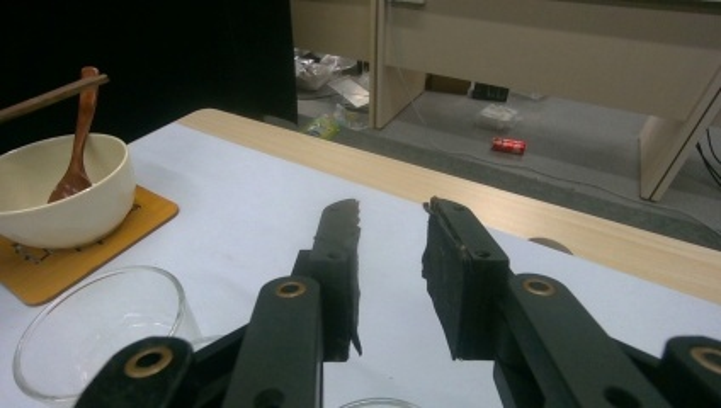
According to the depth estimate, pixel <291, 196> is 39cm from the camera.
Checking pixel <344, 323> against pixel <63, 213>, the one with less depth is pixel <344, 323>.
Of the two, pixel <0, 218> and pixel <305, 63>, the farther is pixel <305, 63>.
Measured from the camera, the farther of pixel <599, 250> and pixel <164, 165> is pixel <164, 165>.
